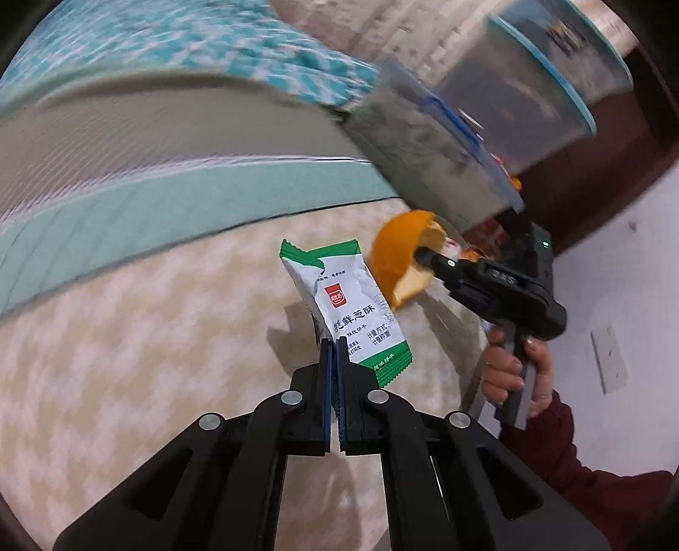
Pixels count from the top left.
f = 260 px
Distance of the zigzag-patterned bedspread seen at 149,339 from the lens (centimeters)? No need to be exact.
12 centimetres

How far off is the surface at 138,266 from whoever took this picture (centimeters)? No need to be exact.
14 centimetres

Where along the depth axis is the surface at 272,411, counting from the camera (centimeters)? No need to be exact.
7 centimetres

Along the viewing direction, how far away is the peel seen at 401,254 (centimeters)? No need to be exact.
20 centimetres

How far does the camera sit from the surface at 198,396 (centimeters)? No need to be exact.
13 centimetres

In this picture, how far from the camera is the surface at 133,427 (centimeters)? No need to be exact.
9 centimetres

